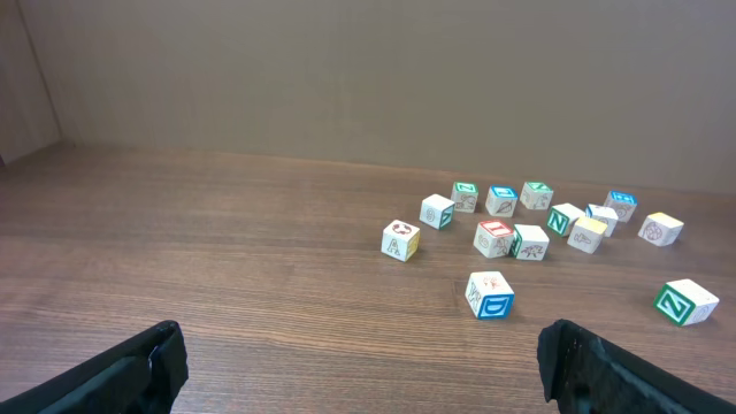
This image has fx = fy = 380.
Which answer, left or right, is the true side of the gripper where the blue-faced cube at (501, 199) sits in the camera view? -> right
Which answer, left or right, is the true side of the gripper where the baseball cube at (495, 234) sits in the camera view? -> right
